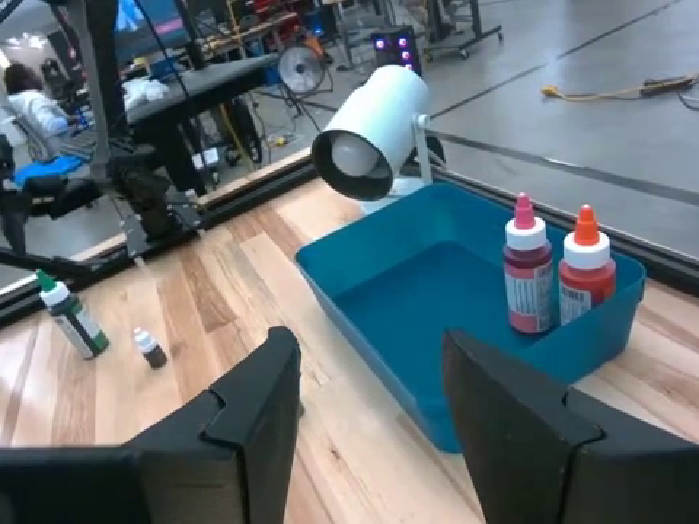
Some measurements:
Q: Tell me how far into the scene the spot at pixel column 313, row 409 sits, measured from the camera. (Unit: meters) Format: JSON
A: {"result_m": 0.396}
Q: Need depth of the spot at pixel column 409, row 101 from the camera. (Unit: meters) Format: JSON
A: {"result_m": 0.592}
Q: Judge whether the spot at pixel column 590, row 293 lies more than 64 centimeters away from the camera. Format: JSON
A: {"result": false}
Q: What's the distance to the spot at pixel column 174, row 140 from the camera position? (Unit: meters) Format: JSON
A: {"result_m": 1.176}
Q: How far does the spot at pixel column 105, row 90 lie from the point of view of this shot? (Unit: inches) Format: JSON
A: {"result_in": 26.2}
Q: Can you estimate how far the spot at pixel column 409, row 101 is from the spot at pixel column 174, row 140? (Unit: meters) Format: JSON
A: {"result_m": 0.788}
